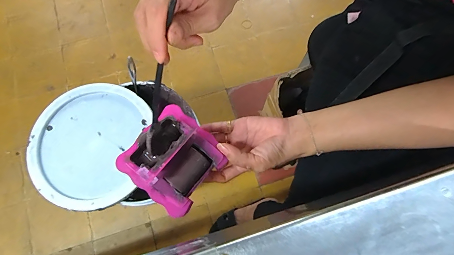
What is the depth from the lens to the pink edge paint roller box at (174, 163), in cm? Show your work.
Edge pixels: (122, 151), (189, 210)
True span across the view ≈ 10.8 cm
Span in pixels = √((189 − 122)² + (210 − 151)²) = 89 px
Focal length ≈ 260 px
Depth = focal length × true span ÷ span in pixels = 260 × 10.8 ÷ 89 = 31.6 cm
